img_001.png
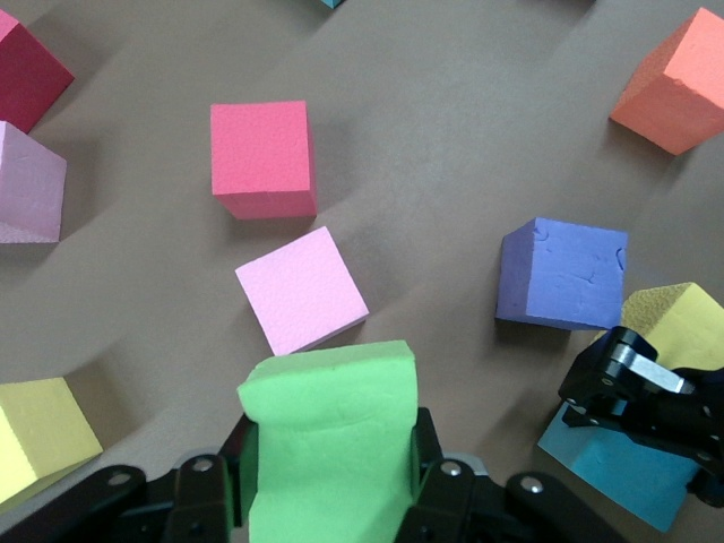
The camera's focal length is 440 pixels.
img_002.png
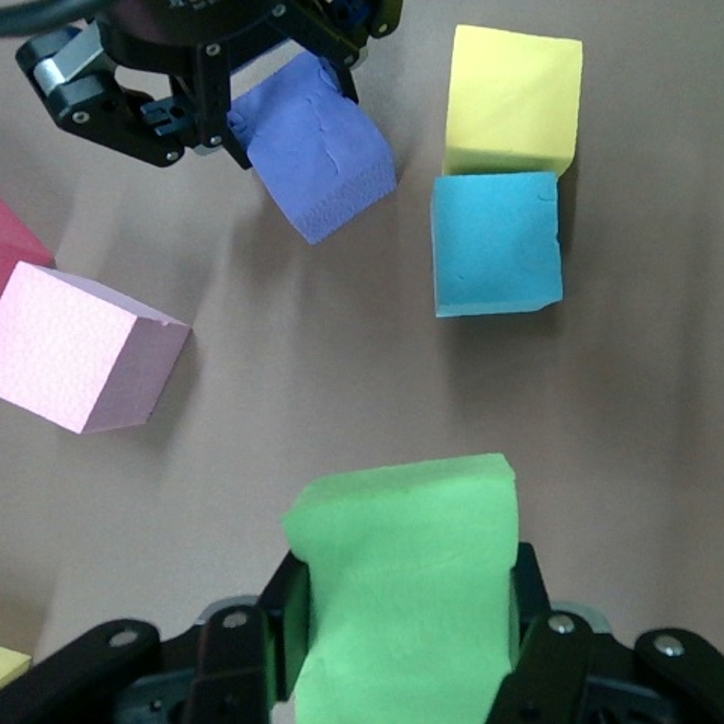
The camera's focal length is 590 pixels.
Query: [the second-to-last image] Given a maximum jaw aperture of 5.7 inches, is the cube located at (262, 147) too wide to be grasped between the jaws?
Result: no
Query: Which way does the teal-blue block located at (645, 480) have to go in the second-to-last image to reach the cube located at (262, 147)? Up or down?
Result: up
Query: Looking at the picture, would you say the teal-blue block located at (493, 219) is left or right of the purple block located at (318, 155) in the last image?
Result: right
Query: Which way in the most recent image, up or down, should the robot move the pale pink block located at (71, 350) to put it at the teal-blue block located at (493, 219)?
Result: up
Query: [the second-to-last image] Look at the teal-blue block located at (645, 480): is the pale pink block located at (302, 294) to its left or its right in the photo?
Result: left
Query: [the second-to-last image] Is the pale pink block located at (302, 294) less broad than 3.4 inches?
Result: yes
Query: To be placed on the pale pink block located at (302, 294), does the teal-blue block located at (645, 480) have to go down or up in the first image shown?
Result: up
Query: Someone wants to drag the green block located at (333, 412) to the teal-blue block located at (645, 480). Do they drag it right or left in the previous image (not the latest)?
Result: right
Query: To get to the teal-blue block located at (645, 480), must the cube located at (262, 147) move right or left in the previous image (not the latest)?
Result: right
